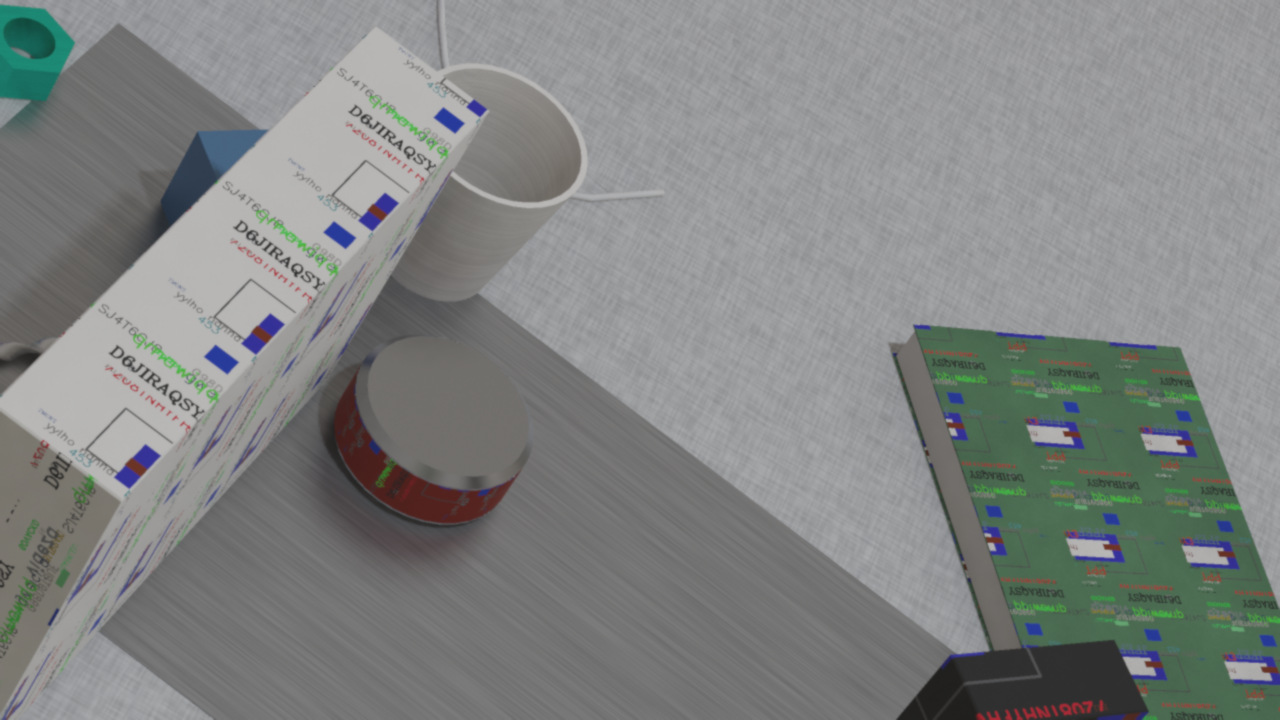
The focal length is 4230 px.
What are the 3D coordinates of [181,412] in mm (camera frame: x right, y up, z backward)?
(-172, -20, -1586)

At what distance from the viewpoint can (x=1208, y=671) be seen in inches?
78.03

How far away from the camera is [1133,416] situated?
2071mm

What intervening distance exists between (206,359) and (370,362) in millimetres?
259

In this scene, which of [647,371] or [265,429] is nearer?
[265,429]

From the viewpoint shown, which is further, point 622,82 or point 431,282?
point 622,82

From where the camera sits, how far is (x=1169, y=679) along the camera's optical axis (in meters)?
1.968

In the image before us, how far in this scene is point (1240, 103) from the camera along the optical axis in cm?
230.3

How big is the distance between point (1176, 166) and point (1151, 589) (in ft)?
1.073

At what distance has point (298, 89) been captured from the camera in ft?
6.563

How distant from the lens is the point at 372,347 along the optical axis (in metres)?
1.917

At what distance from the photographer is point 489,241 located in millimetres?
1911

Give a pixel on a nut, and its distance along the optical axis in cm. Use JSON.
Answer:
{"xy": [36, 42], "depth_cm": 193.3}

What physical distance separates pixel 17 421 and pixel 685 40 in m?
0.667

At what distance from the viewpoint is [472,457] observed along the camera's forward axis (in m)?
1.852

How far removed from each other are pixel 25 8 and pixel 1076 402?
54.2 centimetres

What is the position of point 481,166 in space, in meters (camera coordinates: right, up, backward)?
(-0.074, 0.090, -1.970)

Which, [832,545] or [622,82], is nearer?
[832,545]
